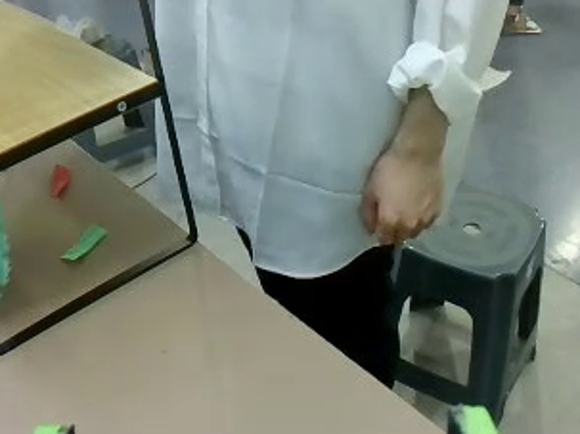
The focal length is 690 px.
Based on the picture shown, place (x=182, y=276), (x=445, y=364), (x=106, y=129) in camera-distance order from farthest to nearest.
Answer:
(x=106, y=129)
(x=445, y=364)
(x=182, y=276)

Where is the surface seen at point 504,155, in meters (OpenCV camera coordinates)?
(0.722, -0.207, 2.239)

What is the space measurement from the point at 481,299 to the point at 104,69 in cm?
87.2

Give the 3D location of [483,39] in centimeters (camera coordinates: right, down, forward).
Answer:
(18.1, -16.5, 61.1)

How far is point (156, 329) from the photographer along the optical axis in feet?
1.742

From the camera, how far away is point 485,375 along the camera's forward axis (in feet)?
4.223

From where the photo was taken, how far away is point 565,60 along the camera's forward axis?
9.099 feet

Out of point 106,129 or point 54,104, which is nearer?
point 54,104

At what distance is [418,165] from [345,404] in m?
0.271

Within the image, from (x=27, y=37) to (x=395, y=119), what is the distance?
0.385 m

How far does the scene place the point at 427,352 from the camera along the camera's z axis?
1512mm

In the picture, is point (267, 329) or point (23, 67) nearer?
point (267, 329)

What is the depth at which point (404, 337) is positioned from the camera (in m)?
1.551

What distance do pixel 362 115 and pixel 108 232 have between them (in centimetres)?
28.4

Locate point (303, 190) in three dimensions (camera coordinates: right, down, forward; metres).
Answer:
(0.015, -0.030, 0.772)

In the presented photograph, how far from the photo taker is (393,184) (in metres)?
0.651

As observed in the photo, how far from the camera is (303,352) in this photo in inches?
19.78

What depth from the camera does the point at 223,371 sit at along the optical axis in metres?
0.492

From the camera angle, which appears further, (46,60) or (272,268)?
(272,268)

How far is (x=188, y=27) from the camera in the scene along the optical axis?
2.530 ft

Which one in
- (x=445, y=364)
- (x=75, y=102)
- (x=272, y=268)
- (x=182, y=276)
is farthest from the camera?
(x=445, y=364)

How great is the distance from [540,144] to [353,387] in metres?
2.020

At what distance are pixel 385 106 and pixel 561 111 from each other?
6.537ft
